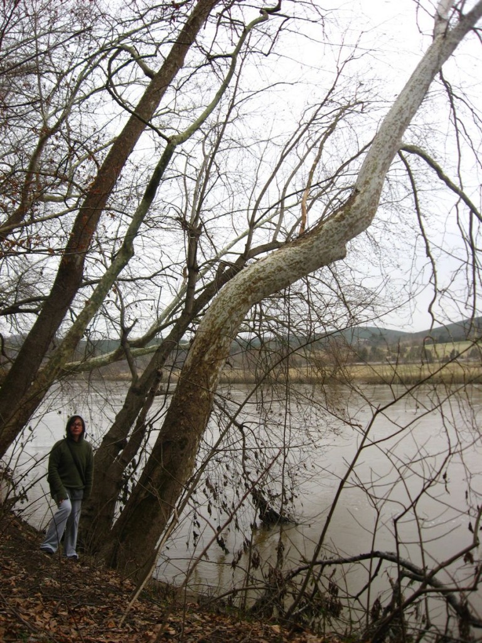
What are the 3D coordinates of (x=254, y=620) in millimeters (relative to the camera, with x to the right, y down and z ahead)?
(112, 2489, 4676)

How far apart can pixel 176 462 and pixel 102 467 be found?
3.05 meters

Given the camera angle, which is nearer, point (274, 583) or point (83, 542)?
point (274, 583)

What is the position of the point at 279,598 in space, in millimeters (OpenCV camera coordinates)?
(324, 2318, 4711)

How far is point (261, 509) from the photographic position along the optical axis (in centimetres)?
711

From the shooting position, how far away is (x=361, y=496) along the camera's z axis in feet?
36.1

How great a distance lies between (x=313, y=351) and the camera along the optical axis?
7.29 meters

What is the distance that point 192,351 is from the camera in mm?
5523

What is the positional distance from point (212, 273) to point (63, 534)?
4.11 m

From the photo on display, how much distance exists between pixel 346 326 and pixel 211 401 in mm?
1649

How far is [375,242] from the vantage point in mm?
8258

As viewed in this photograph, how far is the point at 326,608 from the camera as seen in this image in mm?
4527

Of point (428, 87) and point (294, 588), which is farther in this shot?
point (428, 87)

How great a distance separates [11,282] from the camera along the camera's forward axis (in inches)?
344

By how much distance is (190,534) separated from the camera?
30.8 feet

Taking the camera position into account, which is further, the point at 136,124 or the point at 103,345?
the point at 103,345

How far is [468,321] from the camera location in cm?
562

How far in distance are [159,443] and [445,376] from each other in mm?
2656

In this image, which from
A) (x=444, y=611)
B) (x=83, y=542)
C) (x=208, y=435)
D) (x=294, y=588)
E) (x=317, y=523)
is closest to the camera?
(x=294, y=588)

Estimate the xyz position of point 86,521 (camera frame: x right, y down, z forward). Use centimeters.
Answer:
(-212, 275, 774)

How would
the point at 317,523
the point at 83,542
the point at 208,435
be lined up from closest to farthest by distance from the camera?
the point at 83,542 < the point at 317,523 < the point at 208,435

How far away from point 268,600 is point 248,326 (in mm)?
3959

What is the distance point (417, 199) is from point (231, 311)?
3.42 metres
